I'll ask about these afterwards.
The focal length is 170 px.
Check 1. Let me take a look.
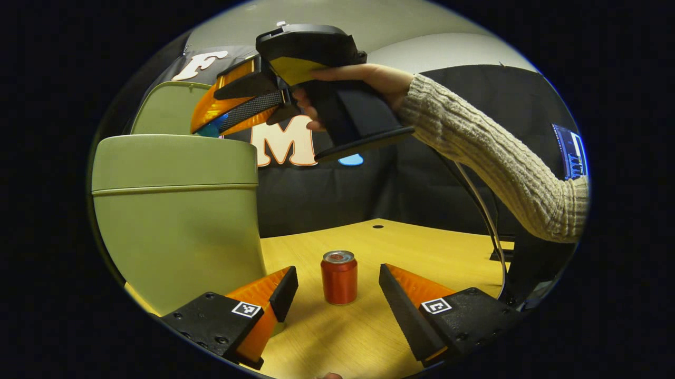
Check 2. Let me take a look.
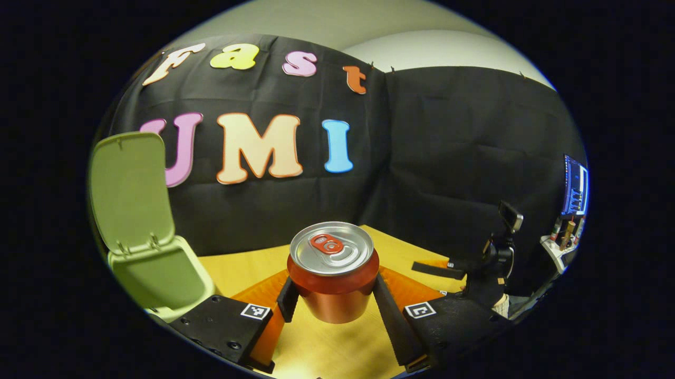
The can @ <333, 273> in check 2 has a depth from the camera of 8.4 centimetres.
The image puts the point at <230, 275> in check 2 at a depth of 42.8 centimetres.
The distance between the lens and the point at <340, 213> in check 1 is 85.9 centimetres.
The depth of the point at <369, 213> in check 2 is 97.9 centimetres.
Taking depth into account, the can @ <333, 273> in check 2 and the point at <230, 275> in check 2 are 56.5 centimetres apart.
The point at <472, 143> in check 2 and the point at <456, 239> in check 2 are 61.6 centimetres apart.
